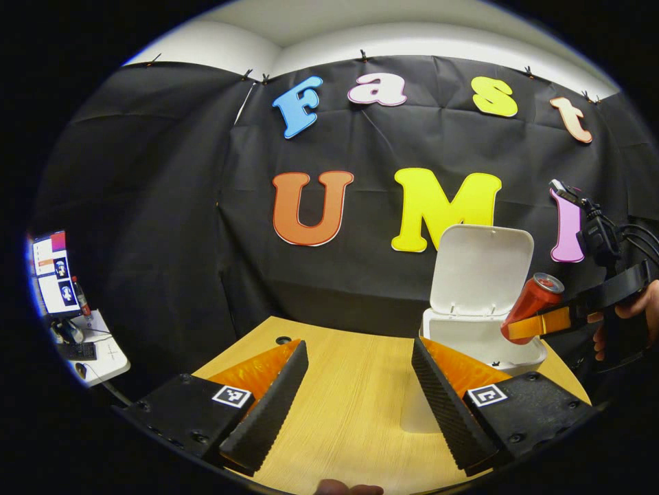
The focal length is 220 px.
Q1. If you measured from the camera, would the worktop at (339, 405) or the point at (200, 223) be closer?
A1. The worktop at (339, 405) sits closer.

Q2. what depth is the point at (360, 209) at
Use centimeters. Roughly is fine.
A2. That's 66 cm.

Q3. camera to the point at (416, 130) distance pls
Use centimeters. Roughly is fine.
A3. Roughly 58 cm from the viewpoint.

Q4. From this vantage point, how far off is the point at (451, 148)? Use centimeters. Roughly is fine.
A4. It's 55 cm away.

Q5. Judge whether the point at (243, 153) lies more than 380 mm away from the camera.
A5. Yes

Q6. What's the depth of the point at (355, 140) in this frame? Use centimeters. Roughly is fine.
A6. 65 cm.

